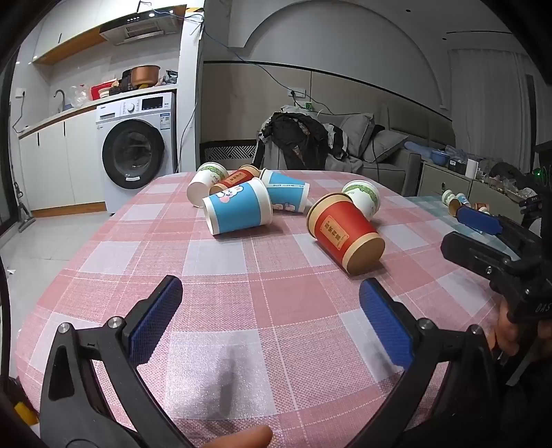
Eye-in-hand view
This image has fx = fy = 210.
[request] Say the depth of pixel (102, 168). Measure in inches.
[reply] About 45.4 in from the camera.
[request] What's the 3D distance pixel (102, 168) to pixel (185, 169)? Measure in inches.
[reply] Estimated: 26.1 in.
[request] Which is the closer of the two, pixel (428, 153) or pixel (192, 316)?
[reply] Pixel (192, 316), it seems.
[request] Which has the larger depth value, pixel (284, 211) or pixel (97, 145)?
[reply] It would be pixel (97, 145).
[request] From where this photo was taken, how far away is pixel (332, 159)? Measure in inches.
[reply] 53.4 in or so.
